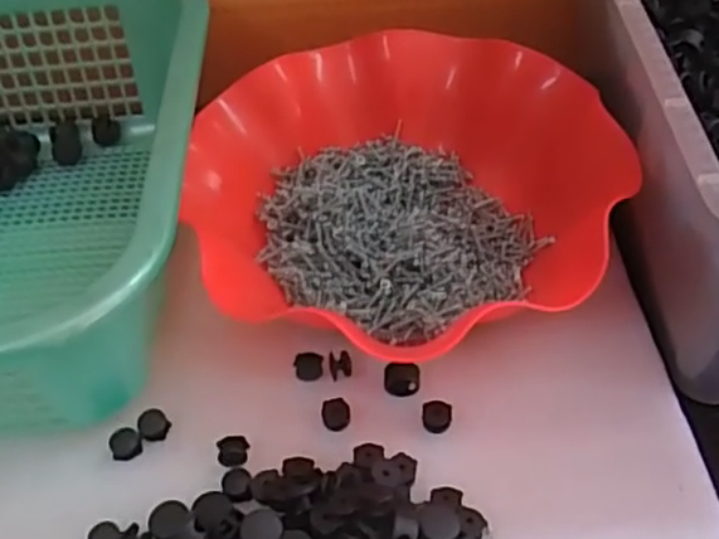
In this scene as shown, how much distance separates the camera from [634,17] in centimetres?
34.3

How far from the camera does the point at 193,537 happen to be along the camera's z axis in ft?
1.009

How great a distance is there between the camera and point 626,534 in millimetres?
317

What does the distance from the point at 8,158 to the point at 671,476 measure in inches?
16.42

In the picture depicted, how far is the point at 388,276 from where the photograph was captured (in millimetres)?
392

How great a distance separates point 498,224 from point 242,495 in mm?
197

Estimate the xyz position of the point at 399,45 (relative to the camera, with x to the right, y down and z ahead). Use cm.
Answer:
(2.4, -13.4, 46.7)

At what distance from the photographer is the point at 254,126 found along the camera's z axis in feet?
1.491

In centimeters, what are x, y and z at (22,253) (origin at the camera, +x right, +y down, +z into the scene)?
(-19.2, -0.9, 45.2)

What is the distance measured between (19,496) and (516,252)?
10.39 inches

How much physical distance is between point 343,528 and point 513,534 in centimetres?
7.2

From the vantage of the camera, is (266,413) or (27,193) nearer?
(266,413)

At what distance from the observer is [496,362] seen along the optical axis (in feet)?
1.238

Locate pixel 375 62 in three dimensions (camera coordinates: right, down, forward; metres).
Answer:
(0.010, -0.124, 0.469)

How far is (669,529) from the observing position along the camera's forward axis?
31.7cm

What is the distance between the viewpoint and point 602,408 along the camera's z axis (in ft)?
1.180

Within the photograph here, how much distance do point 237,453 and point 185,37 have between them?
8.59 inches

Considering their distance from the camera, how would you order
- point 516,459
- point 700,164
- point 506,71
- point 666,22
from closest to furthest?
point 700,164 → point 516,459 → point 666,22 → point 506,71

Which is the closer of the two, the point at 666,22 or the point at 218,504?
the point at 218,504

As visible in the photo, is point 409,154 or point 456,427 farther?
point 409,154

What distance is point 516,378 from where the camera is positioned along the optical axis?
14.64 inches

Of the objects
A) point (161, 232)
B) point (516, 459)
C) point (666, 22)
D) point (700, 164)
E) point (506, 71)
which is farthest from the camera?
point (506, 71)

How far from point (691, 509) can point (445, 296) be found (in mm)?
141
